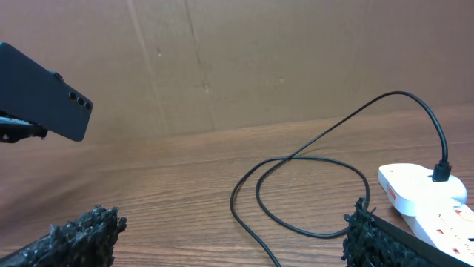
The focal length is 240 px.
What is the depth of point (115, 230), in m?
0.092
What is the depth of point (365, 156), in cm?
43.1
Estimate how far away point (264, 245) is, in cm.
29.3
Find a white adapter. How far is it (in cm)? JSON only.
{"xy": [428, 201], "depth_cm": 26.0}
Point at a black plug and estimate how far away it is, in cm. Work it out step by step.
Pixel: (441, 171)
Opposite edges: (439, 181), (444, 162)
Size in the image = sqrt((444 - 439)^2 + (181 - 162)^2) = 20 px
True size ≈ 2.2 cm
Distance = focal length * true size / size in the image = 240 * 2.2 / 20 = 26.4 cm
